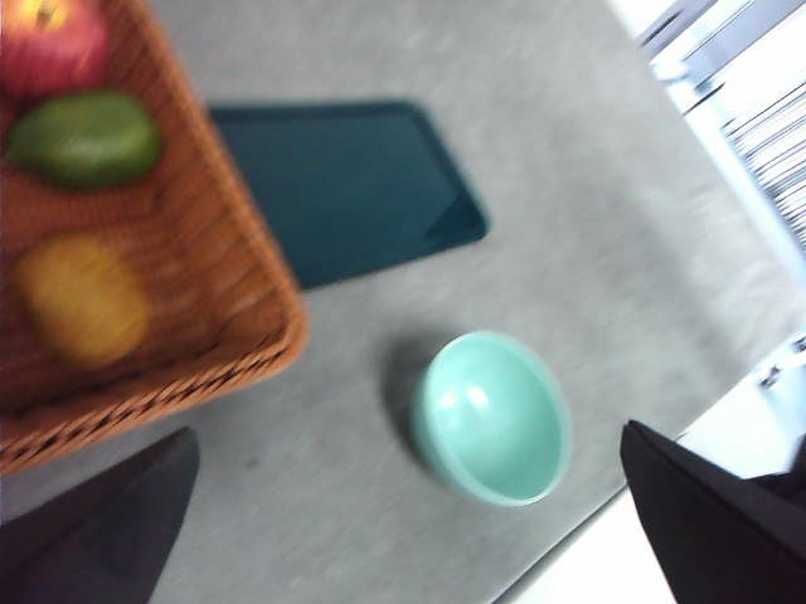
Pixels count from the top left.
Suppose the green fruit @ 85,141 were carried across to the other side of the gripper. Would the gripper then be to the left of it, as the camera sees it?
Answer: yes
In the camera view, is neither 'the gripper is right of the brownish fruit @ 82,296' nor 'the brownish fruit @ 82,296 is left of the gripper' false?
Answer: yes
